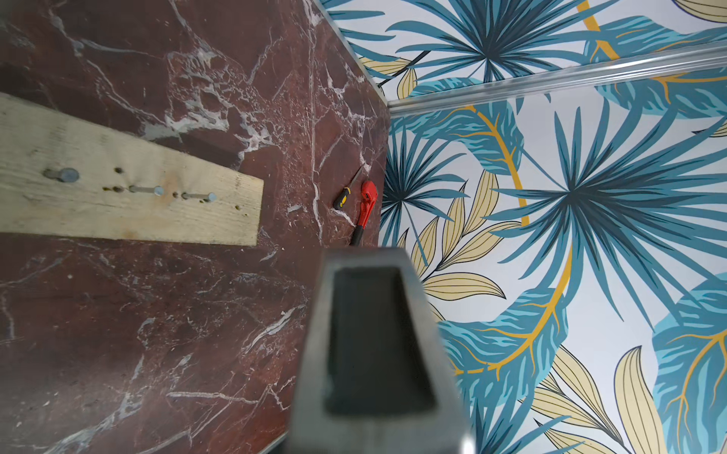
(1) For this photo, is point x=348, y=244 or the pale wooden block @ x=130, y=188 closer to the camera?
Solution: the pale wooden block @ x=130, y=188
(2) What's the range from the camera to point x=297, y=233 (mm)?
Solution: approximately 443 mm
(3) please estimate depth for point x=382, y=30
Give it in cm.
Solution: approximately 54.5 cm
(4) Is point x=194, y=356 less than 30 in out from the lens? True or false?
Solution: true
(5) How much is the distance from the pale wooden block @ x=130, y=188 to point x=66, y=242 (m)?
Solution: approximately 0.065 m
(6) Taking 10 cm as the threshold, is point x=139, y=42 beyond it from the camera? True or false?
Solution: true
